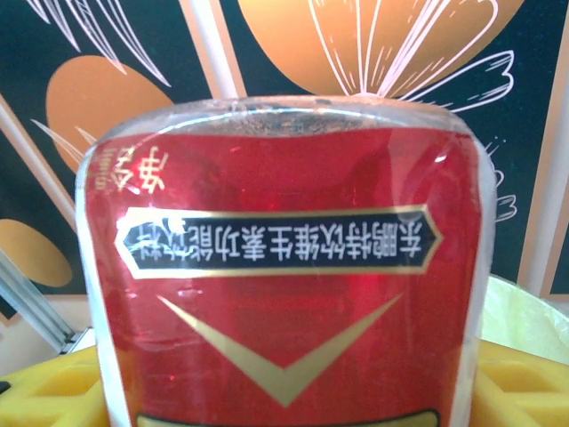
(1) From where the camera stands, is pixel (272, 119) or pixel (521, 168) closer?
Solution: Pixel (272, 119), by the look of it.
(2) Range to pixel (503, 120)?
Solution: Looks like 36.4 centimetres.
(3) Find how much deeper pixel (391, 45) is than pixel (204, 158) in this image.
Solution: 28.8 centimetres more distance.
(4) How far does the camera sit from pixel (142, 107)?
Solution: I'd say 44.4 centimetres.
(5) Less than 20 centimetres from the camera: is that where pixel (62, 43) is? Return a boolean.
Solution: false
